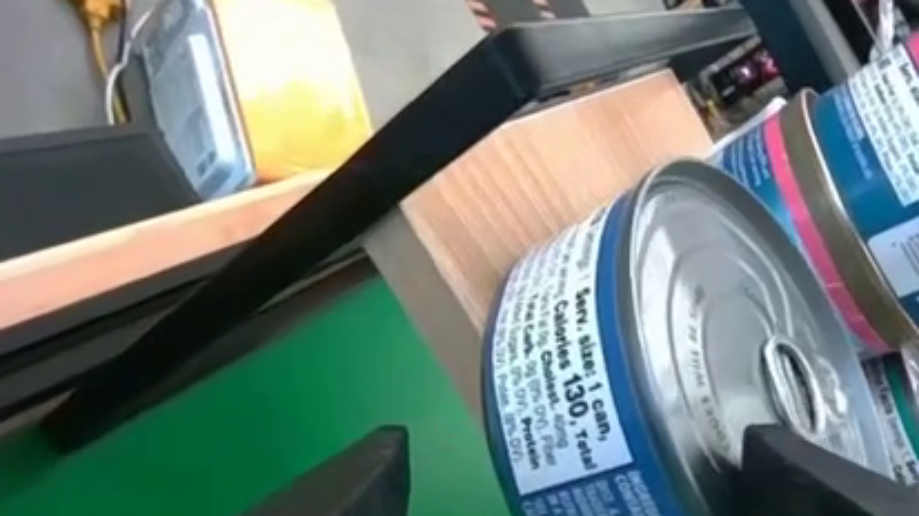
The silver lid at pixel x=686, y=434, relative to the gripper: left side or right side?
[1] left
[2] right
[2]
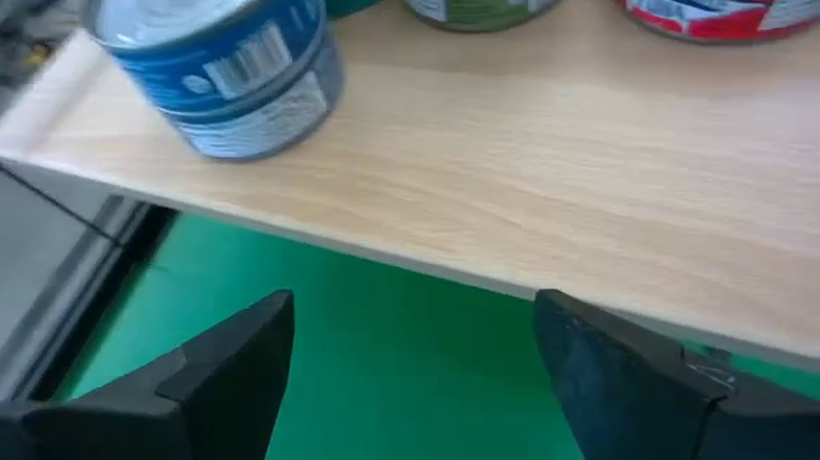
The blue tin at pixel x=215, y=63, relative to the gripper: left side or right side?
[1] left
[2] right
[1]
